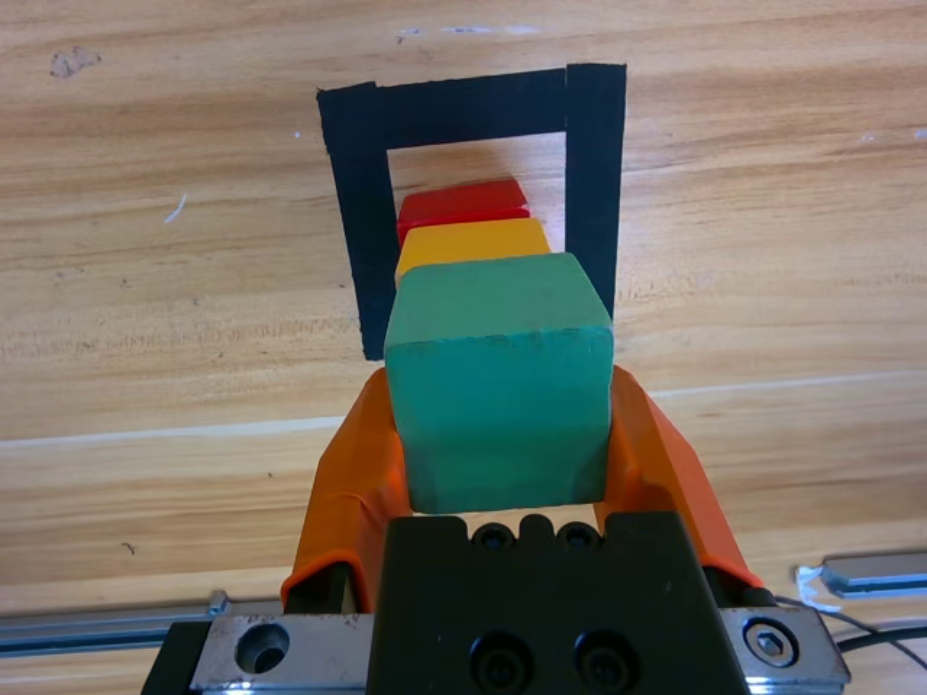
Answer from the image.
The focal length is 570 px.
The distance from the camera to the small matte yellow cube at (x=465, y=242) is 6.1 in.
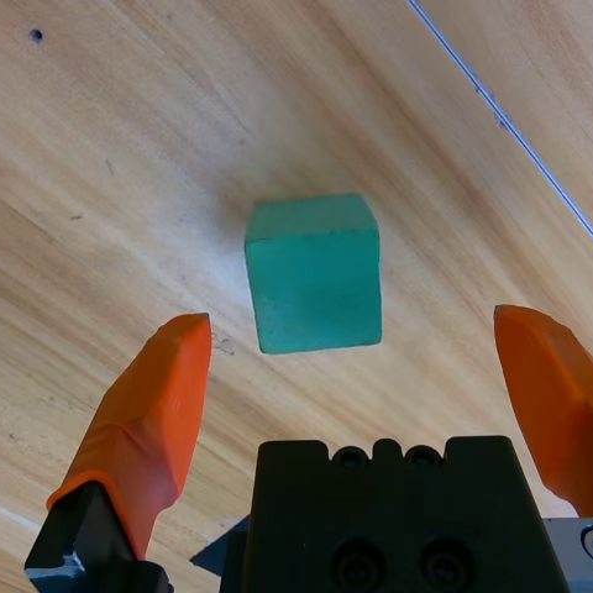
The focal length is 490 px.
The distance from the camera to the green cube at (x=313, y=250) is 5.7 in.
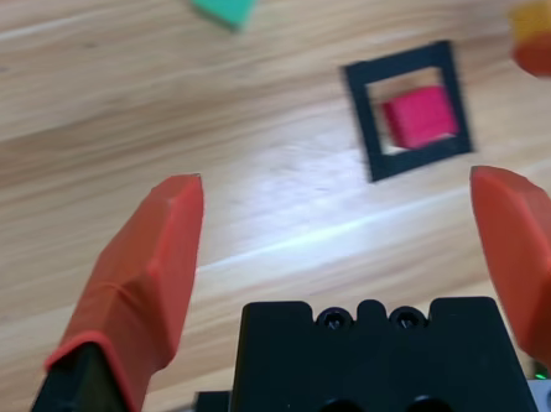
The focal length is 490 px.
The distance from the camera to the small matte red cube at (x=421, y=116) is 15.0 in.
